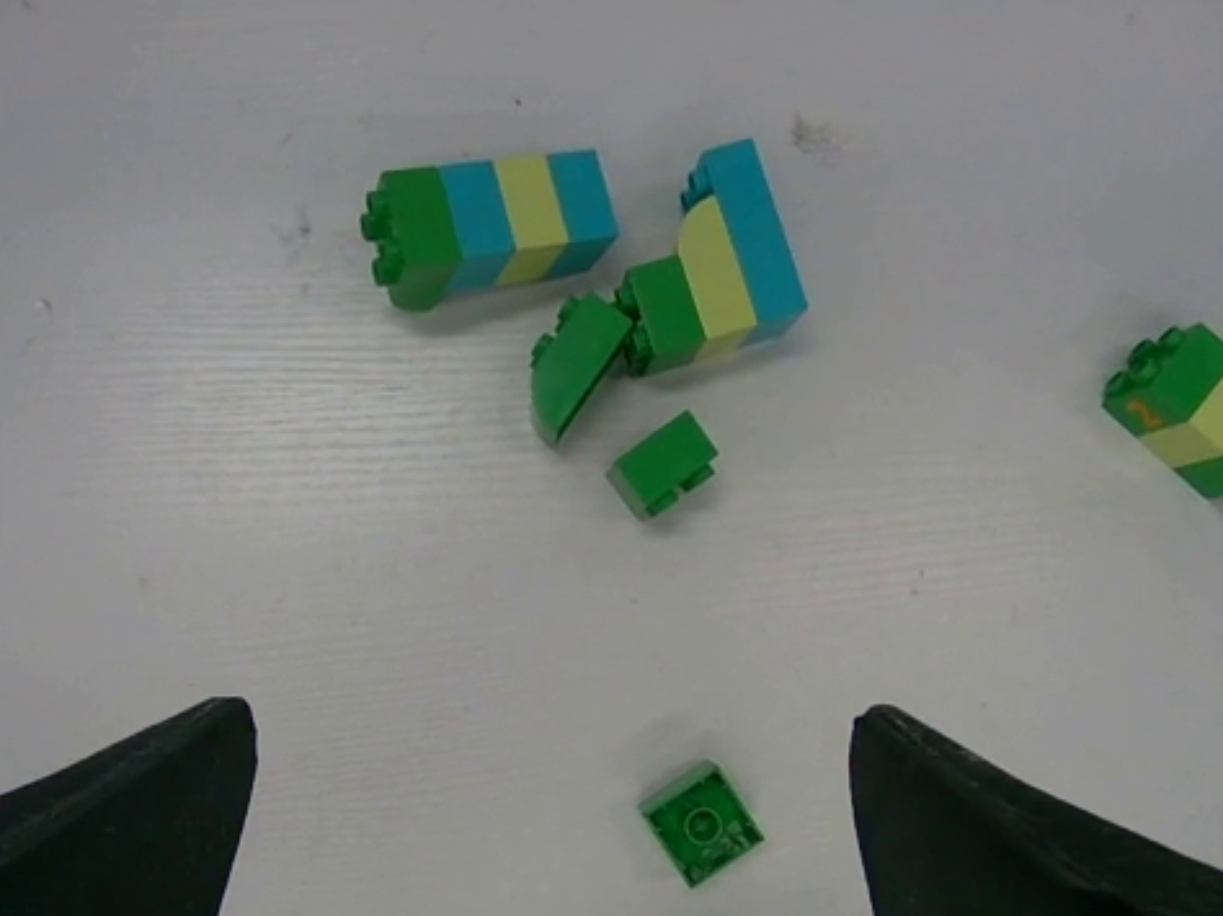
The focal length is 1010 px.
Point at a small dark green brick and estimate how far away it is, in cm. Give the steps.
Pixel: (697, 814)
Edges: (663, 847), (738, 797)
Size in the image = √((738 − 663)² + (847 − 797)²) = 90 px
True size ≈ 3.2 cm
Depth = focal length × true size ÷ size in the image = 1010 × 3.2 ÷ 90 = 35.9 cm
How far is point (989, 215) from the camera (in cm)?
38.4
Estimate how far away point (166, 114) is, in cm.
36.2
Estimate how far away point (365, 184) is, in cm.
36.7
